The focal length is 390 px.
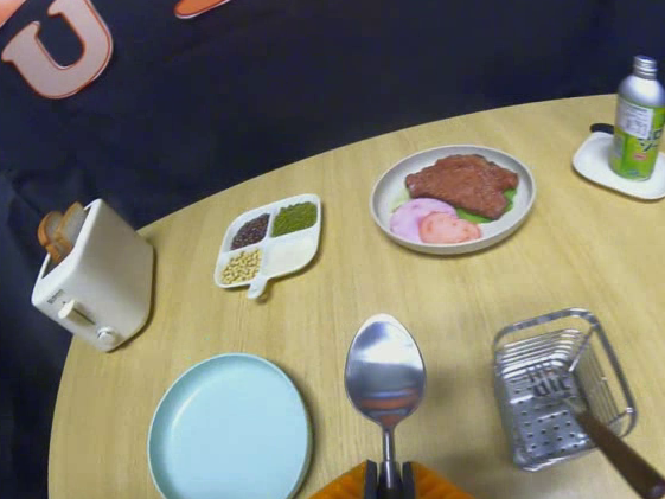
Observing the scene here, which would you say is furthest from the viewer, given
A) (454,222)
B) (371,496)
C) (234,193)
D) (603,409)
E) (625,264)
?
(234,193)

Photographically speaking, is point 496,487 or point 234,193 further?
point 234,193

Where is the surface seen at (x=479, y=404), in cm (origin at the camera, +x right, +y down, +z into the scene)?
(12.5, 15.2, 29.1)

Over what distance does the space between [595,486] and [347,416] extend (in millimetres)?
237

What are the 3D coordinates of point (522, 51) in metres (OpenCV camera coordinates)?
(0.316, -0.435, 0.562)

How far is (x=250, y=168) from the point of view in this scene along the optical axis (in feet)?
2.725

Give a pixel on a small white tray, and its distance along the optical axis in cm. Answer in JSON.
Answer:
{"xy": [645, 189], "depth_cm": 38.0}

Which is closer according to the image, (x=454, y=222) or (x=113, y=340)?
(x=454, y=222)

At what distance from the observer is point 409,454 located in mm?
283

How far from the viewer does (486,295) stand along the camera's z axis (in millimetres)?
370

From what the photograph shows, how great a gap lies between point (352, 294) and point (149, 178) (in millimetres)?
674

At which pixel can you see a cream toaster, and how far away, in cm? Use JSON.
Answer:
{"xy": [94, 285], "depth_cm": 46.5}

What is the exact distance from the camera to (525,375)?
0.917 feet

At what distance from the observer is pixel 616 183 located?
403mm

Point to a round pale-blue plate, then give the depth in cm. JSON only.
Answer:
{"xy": [229, 437], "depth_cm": 35.2}

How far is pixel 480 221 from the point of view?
1.436ft

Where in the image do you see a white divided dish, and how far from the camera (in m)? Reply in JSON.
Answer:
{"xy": [269, 243], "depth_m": 0.552}

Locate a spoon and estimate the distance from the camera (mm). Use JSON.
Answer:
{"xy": [385, 377], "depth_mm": 148}

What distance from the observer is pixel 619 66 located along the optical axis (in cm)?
53.6

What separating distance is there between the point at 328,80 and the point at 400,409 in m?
0.671

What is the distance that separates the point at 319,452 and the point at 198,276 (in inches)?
14.81

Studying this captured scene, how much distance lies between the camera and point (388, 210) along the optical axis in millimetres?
505

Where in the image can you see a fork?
(588, 417)
